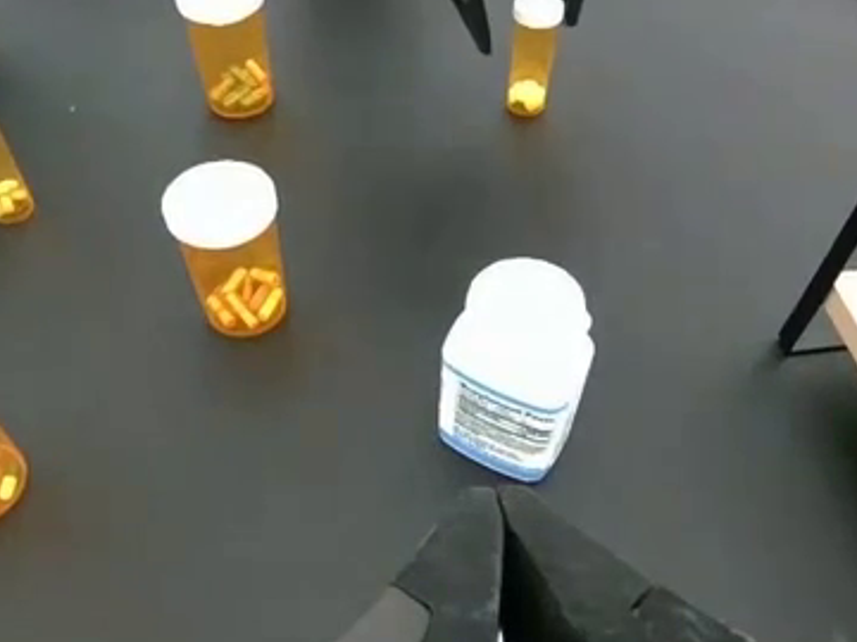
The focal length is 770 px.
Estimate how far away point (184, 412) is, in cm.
32.9
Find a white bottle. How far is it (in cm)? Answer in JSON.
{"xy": [513, 369], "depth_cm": 26.1}
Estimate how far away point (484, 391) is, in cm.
27.0
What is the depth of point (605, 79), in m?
0.468
